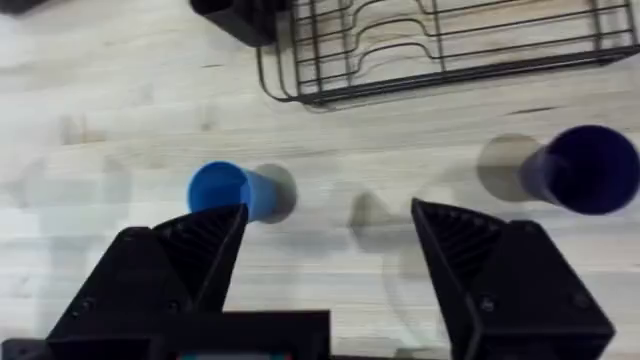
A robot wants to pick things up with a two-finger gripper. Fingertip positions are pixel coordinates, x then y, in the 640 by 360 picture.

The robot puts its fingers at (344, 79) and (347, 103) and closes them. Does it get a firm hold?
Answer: Yes

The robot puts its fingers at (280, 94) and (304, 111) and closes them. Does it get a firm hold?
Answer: Yes

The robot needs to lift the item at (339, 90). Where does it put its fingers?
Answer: [[324, 82], [328, 108]]

